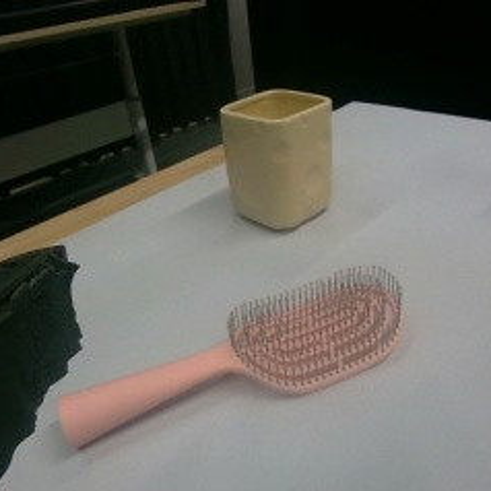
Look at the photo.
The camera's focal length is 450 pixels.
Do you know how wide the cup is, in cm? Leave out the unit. 10
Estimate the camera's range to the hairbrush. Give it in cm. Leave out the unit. 30
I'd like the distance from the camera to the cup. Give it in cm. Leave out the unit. 38
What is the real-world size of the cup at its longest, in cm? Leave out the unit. 14
